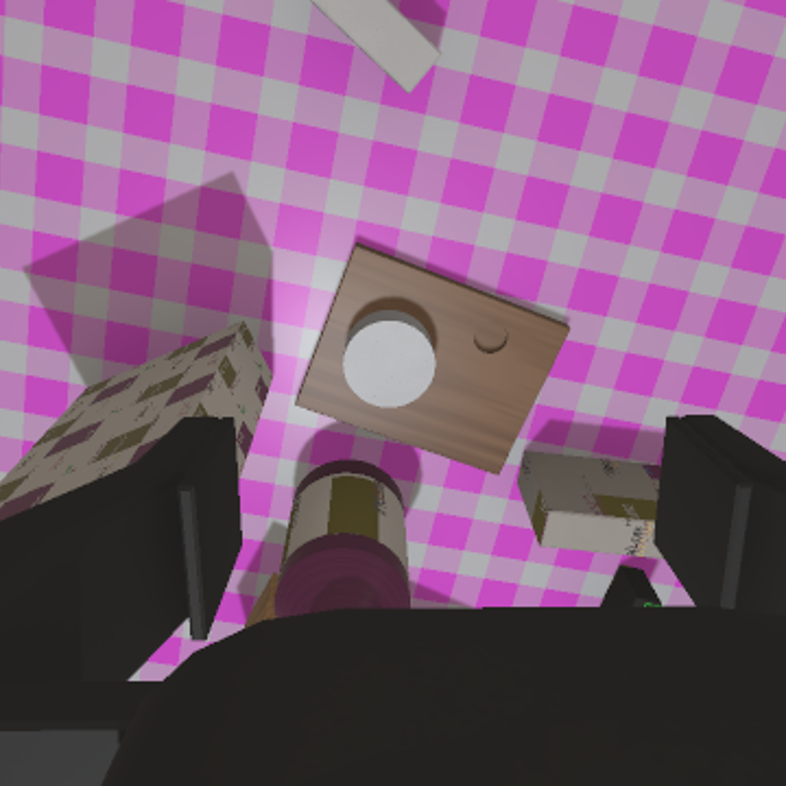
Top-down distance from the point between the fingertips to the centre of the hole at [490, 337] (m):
0.063
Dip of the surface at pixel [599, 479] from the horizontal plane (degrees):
90
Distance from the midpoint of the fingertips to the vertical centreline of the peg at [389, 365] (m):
0.055
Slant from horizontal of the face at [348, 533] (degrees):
90
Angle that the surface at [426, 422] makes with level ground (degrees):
0
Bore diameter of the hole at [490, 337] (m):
0.016
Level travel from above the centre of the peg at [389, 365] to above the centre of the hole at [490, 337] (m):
0.048
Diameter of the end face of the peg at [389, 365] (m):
0.041
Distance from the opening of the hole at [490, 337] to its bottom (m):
0.004
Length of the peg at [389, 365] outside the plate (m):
0.017
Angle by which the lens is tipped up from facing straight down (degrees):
22
